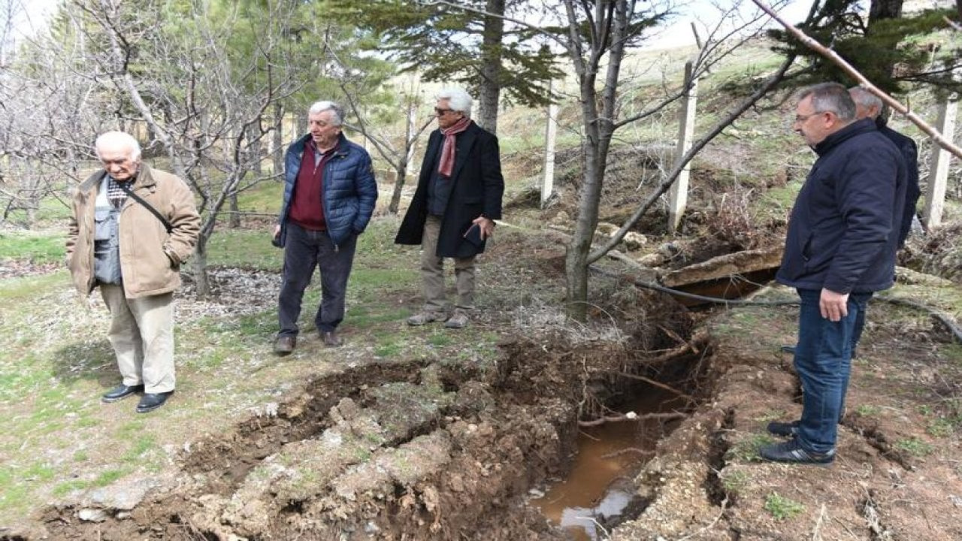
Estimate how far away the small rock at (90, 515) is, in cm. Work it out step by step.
Edges: (77, 514), (106, 516)
Actual span ≈ 14.2 cm
Span in the image = √((106 - 77)² + (516 - 514)²) = 29 px
Focal length ≈ 600 px
Distance from the camera = focal length · actual span / span in the image = 600 · 14.2 / 29 = 293.8 cm
